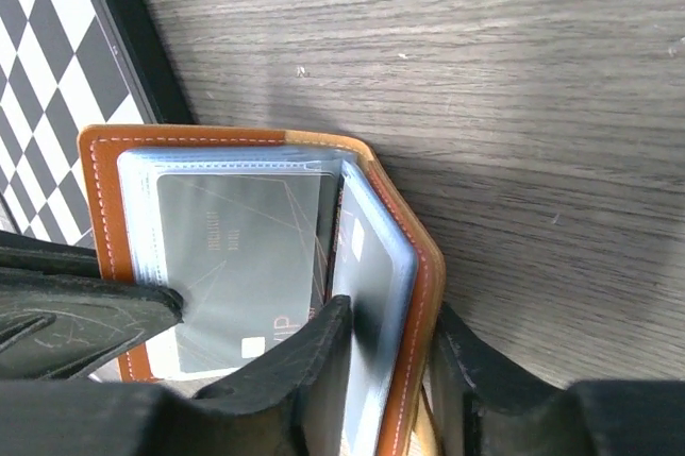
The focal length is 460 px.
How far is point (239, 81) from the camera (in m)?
0.186
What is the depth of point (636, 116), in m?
0.106
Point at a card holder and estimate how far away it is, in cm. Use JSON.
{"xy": [105, 140], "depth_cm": 12.9}
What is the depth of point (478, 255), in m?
0.144
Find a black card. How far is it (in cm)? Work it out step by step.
Position in the image: (247, 247)
Edge pixels: (166, 273), (325, 272)
Span in pixels = √((325 − 166)² + (273 − 272)²) = 159 px
Physical span ≈ 5.3 cm
Depth = focal length × physical span / span in pixels = 460 × 5.3 / 159 = 15.3 cm
